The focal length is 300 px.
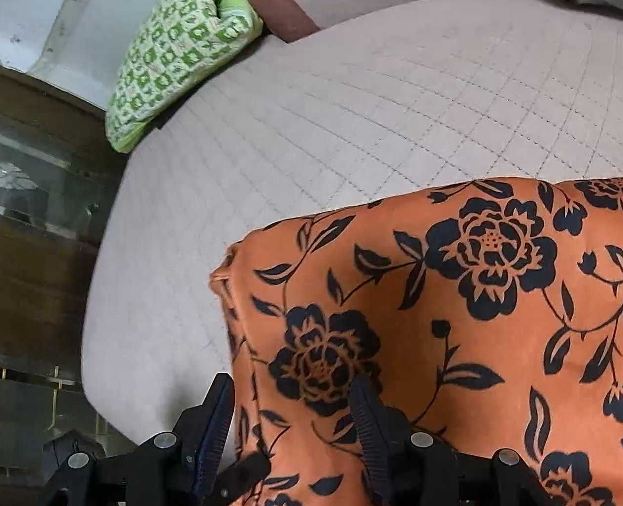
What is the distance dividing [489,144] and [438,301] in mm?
131

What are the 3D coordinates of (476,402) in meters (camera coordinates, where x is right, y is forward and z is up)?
(0.087, 0.126, -0.072)

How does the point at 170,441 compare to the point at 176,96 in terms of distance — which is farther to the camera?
the point at 176,96

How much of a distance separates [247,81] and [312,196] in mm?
331

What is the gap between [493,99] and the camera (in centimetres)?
20.4

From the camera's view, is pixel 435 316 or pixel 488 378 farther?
pixel 435 316

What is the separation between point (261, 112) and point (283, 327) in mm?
316

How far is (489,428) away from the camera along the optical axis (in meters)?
0.116

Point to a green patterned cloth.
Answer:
(176, 48)

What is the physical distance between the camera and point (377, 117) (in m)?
0.267

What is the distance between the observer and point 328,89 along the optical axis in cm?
33.0

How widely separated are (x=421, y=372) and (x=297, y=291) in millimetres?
93

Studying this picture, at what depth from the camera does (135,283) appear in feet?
1.380

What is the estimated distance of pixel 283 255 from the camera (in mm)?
209

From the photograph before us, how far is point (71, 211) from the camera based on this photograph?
34.42 inches

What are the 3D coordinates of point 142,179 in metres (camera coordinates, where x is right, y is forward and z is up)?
(-0.363, 0.584, 0.175)

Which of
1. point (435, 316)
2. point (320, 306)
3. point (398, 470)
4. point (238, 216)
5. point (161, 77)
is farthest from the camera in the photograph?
point (161, 77)

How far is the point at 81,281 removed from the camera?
2.944 ft
